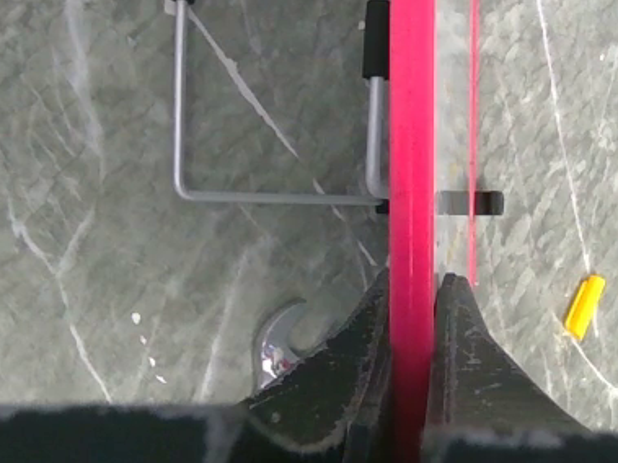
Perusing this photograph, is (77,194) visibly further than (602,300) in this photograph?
No

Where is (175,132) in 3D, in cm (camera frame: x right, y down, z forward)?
(-5.5, -4.3, 31.9)

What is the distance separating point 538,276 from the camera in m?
0.42

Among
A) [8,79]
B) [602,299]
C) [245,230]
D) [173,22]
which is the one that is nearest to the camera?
[8,79]

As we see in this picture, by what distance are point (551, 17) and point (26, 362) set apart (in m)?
0.33

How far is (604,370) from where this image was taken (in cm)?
45.3

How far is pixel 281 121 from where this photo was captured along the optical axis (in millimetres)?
340

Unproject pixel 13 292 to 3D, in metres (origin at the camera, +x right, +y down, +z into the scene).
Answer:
(-0.111, 0.023, 0.301)

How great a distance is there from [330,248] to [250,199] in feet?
0.16

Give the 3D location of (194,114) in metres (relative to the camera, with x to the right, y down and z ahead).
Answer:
(-0.048, -0.051, 0.323)

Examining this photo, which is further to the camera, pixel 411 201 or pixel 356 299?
pixel 356 299

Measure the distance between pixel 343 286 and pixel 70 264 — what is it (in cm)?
12.4

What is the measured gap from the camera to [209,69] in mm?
324

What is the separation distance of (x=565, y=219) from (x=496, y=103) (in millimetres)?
91

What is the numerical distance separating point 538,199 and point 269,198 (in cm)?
17.4

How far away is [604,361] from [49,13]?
14.90 inches

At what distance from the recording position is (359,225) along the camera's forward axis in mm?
363

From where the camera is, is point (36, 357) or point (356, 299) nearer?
point (36, 357)

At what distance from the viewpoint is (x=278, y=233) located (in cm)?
34.5

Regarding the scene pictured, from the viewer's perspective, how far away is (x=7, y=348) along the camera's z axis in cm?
30.1

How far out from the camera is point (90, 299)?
12.29 inches

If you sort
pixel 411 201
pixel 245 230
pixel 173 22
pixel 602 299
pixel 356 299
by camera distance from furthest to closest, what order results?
pixel 602 299, pixel 356 299, pixel 245 230, pixel 173 22, pixel 411 201

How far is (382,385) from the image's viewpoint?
0.09m
